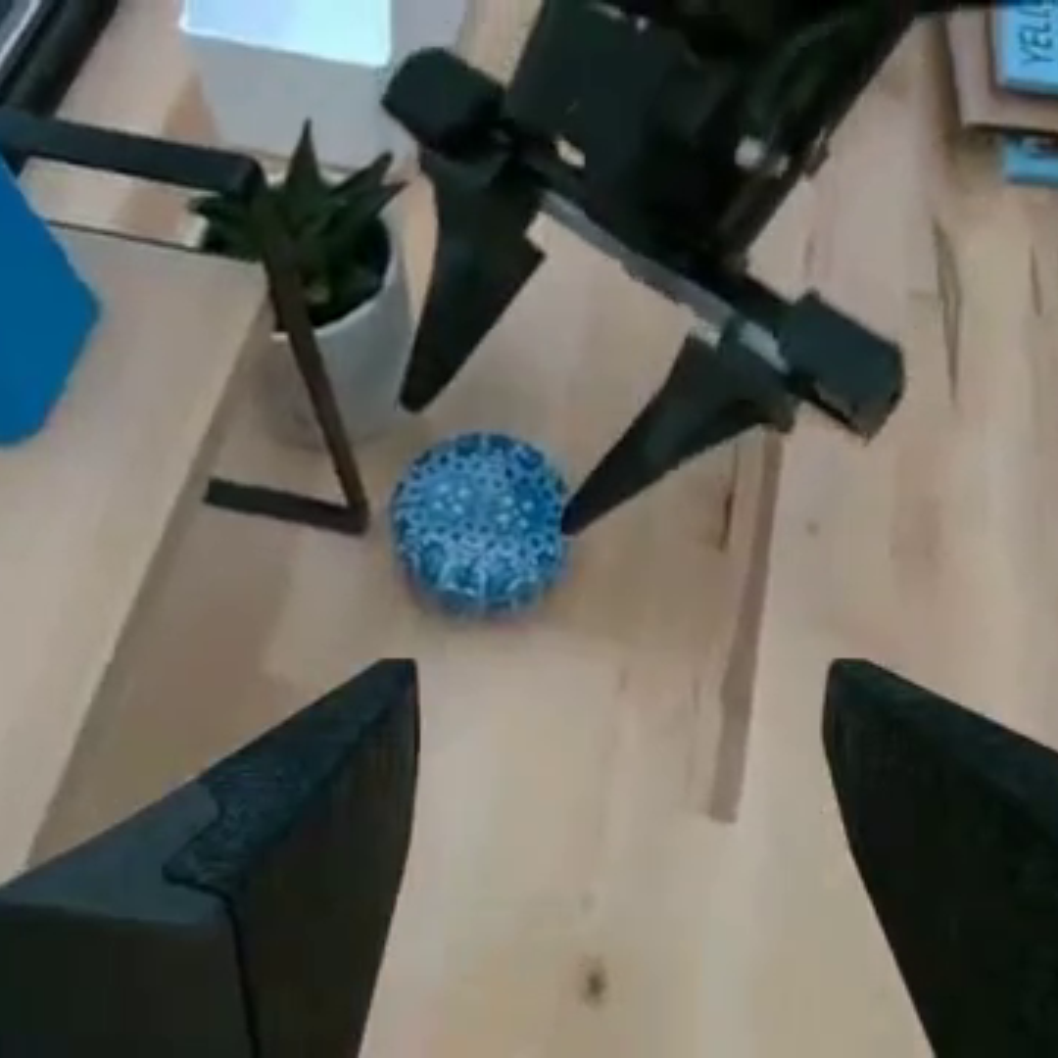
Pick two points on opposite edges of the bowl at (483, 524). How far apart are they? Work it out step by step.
Real span ≈ 6.5 cm
Opposite edges: (480, 433), (480, 615)
Span in pixels = 615 − 433 = 182 px
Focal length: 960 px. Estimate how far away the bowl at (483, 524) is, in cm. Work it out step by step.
Distance from the camera = focal length × real span / span in pixels = 960 × 6.5 / 182 = 34.3 cm
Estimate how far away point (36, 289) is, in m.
0.203
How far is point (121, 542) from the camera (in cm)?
20.2
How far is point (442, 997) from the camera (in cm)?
30.1
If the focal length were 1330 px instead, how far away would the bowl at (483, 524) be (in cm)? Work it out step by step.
Distance from the camera = focal length × real span / span in pixels = 1330 × 6.5 / 182 = 47.5 cm
